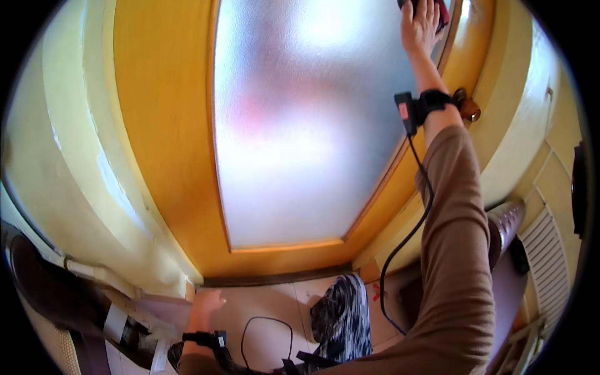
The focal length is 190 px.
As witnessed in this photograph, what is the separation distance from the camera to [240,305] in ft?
2.302

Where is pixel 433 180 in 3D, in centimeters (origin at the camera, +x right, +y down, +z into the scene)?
(18.2, -1.2, 20.1)

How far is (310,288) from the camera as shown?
35.59 inches

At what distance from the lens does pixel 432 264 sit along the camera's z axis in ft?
0.571

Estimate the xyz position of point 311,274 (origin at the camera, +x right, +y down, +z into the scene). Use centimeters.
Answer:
(9.1, 43.1, 91.5)

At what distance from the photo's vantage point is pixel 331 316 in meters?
0.464

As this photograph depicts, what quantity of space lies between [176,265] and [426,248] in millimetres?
722

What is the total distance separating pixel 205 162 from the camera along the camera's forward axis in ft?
1.110

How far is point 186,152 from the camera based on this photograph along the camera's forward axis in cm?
31.8

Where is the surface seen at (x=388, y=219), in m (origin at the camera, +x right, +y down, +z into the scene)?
(0.399, 0.124, 0.731)

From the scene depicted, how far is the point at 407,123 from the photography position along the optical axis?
245mm

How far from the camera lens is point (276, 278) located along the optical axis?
85.5 centimetres

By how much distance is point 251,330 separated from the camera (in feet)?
1.925
